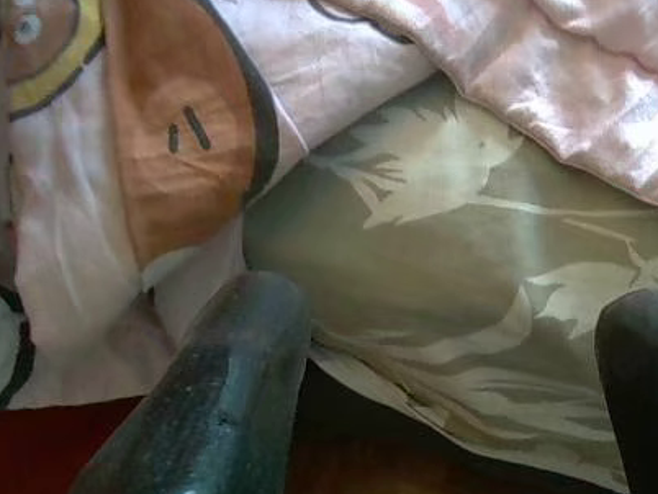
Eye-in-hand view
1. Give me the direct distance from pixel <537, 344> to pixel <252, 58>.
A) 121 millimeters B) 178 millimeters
B
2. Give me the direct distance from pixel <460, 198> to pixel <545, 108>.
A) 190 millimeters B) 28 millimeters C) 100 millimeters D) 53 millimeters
D
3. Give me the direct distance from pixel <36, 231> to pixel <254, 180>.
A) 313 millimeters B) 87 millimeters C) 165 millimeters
B
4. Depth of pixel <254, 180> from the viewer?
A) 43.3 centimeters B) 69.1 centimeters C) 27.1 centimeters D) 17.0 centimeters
C
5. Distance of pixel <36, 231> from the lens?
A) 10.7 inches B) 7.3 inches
A
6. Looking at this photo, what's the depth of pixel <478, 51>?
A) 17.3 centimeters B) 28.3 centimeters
B
